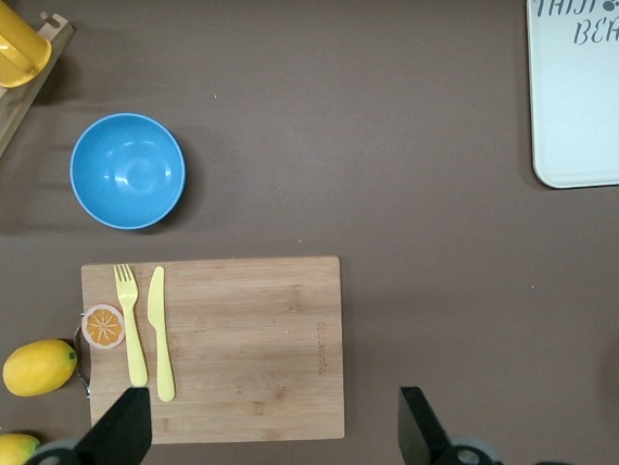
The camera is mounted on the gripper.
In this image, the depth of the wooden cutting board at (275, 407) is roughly 538 mm.
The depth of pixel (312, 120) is 538 mm.
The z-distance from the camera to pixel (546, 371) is 554 mm.
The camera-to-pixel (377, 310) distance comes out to 547 mm.
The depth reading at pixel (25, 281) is 539 mm.
